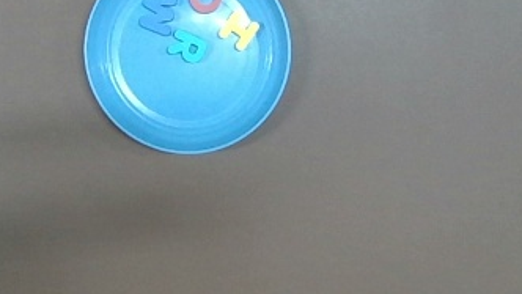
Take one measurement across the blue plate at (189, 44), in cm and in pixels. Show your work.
Physical span: about 19.8 cm
Opposite edges: (84, 50), (290, 50)
Span in the image = 290 - 84 = 206 px
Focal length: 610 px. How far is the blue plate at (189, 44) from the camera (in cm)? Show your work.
Distance from the camera = focal length * physical span / span in the image = 610 * 19.8 / 206 = 58.6 cm
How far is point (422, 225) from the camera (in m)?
0.620
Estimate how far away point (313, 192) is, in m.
0.618
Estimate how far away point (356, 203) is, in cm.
61.9
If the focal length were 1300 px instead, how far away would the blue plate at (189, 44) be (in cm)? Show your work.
Distance from the camera = focal length * physical span / span in the image = 1300 * 19.8 / 206 = 125.0 cm
